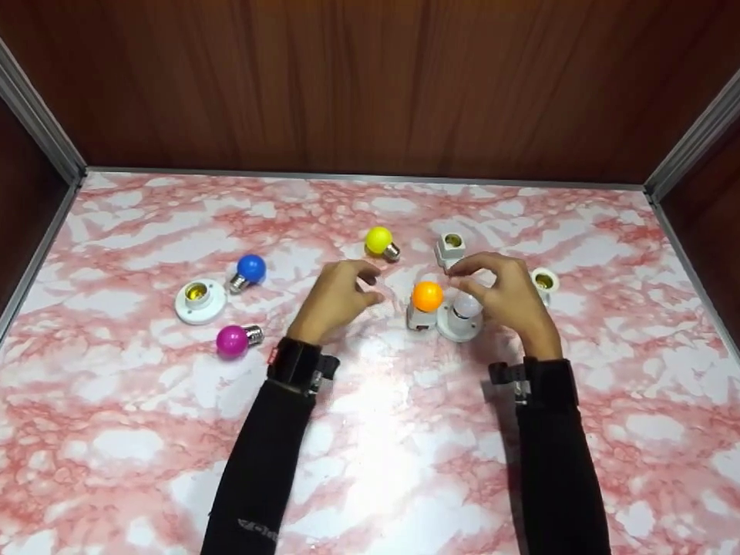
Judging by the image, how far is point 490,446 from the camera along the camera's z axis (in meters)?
0.542

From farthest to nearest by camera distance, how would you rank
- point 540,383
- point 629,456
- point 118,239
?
point 118,239, point 629,456, point 540,383

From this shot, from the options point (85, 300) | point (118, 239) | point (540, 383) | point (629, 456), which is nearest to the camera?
point (540, 383)

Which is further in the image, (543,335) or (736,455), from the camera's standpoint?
(736,455)

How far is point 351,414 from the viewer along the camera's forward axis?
555 mm

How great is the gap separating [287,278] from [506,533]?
470 mm

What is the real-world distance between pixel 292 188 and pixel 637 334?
0.651 metres

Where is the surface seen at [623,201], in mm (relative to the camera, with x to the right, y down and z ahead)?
(521, -156, 821)

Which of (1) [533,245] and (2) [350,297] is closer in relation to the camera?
(2) [350,297]

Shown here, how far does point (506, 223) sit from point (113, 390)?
0.692 meters

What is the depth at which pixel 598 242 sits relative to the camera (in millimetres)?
754

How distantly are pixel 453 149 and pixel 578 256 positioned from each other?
314 mm

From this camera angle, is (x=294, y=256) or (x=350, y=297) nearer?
(x=350, y=297)

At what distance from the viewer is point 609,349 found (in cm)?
63.2

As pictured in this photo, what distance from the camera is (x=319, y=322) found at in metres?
0.490

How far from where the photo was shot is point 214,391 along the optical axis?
562 millimetres

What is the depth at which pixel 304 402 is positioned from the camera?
48.9cm

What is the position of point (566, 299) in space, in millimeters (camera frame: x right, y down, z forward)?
(333, 37, 678)

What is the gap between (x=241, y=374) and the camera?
1.888 feet

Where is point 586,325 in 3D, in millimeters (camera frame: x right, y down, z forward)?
(355, 78, 654)

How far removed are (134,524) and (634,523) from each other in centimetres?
60.6

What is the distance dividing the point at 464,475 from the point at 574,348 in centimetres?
27.0

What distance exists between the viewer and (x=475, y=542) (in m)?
0.481
